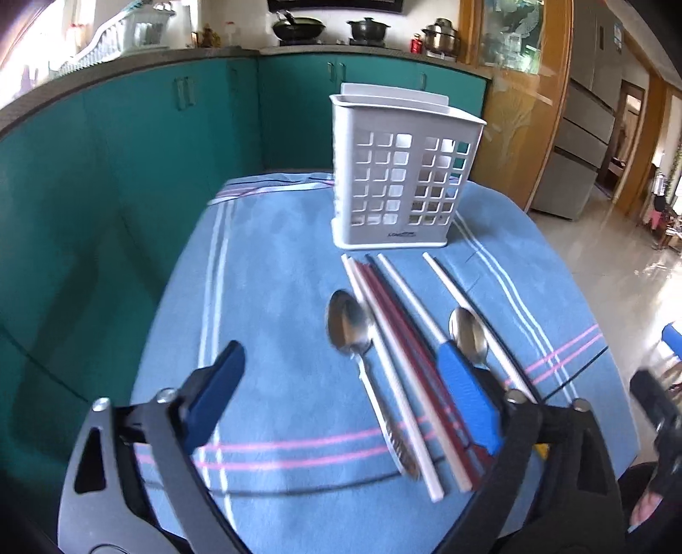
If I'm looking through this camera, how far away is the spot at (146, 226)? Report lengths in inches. 20.2
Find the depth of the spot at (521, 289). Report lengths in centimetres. 25.3
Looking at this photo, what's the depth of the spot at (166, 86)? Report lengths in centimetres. 45.1
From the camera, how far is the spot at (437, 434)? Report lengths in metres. 0.152
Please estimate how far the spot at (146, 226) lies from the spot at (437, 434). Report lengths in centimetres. 69.9
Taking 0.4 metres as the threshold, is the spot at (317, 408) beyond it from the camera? nope
